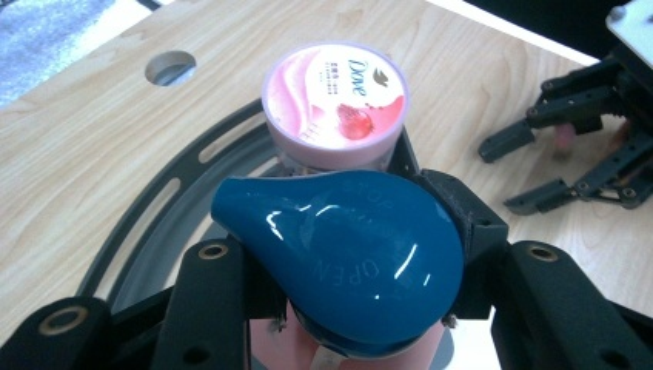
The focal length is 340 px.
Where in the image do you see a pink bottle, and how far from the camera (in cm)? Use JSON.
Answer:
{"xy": [362, 350], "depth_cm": 7.0}

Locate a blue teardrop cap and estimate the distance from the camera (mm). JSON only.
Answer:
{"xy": [347, 261], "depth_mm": 69}

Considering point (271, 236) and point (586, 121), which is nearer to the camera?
point (271, 236)

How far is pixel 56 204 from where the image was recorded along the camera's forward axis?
25.8 cm

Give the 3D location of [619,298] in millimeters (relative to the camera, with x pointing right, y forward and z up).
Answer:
(199, 225, -76)

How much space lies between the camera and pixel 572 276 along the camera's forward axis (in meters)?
0.064

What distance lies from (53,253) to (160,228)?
77 millimetres

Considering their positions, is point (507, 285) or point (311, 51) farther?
point (311, 51)

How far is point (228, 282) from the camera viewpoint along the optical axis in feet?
0.210

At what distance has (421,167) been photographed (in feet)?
0.902

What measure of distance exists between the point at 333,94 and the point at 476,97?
0.553 feet

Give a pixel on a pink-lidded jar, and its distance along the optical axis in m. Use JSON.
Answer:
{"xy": [334, 99], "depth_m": 0.214}

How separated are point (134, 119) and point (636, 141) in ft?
1.225

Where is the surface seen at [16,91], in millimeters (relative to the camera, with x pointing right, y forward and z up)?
(-1065, 1140, 321)

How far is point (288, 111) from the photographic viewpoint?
0.210 m

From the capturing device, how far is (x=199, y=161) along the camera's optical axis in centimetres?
25.4

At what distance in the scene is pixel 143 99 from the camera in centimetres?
31.0

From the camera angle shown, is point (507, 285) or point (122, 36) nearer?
point (507, 285)

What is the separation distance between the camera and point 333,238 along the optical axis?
0.072 meters

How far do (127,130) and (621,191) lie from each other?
368 millimetres
